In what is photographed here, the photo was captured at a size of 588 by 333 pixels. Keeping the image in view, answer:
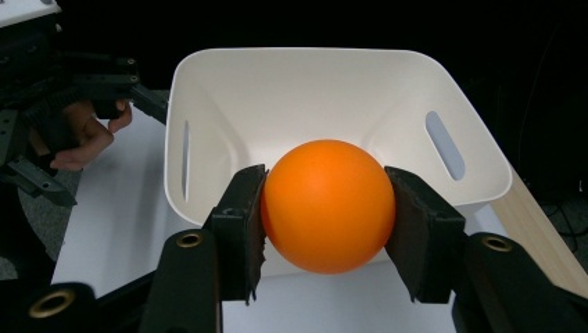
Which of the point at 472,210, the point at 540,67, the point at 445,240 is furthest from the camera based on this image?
the point at 540,67

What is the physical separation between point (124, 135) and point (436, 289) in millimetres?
417

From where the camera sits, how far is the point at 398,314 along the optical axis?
30.7cm

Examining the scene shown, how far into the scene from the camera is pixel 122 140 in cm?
38.9

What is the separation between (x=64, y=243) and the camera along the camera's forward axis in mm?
309

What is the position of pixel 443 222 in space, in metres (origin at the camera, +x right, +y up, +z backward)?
(0.034, -0.013, -0.068)

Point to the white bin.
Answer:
(333,89)

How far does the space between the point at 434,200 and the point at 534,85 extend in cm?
140.0

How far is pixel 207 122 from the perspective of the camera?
323mm

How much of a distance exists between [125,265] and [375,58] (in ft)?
1.111

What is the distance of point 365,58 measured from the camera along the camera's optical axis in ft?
1.062

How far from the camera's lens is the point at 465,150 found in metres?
0.291

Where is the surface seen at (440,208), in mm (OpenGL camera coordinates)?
(35, -10, -72)

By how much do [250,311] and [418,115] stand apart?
28.3cm

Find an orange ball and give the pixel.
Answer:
[327, 204]

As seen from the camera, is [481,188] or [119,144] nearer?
[481,188]

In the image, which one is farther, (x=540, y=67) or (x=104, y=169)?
(x=540, y=67)

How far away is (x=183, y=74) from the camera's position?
10.56 inches

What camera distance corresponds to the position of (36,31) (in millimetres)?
215
